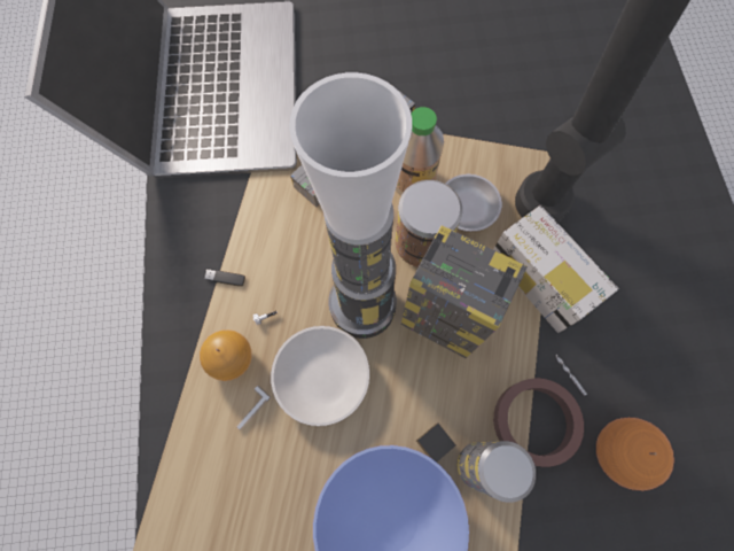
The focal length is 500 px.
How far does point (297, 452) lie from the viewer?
597mm

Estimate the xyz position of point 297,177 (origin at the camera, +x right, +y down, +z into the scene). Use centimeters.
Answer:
(-9.3, -13.2, 67.6)

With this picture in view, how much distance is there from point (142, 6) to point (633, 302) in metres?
0.810

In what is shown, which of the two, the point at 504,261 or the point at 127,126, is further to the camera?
the point at 127,126

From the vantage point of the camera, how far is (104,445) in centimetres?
143.5

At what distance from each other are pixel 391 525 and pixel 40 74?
2.095 ft

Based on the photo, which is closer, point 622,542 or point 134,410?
point 622,542

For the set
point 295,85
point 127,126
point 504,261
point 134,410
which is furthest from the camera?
point 134,410

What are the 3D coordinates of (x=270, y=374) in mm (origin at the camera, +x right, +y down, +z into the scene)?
(-121, 124, 627)

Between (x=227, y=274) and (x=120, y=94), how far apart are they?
281mm

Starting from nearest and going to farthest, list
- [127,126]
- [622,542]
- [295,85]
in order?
[622,542], [127,126], [295,85]

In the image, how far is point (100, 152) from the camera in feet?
5.732

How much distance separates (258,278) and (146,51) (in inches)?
15.06

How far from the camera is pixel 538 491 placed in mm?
581

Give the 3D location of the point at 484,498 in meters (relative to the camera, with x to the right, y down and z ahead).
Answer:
(0.135, 0.257, 0.578)

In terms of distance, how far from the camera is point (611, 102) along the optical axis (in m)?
0.466

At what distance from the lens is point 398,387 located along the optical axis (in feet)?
2.032

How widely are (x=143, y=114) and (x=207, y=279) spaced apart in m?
0.256

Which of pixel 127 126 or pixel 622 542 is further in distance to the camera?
pixel 127 126

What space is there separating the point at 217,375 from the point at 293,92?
427 mm

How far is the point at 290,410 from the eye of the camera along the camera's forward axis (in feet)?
1.937

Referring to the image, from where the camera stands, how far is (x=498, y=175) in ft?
2.336

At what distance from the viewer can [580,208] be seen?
695 mm
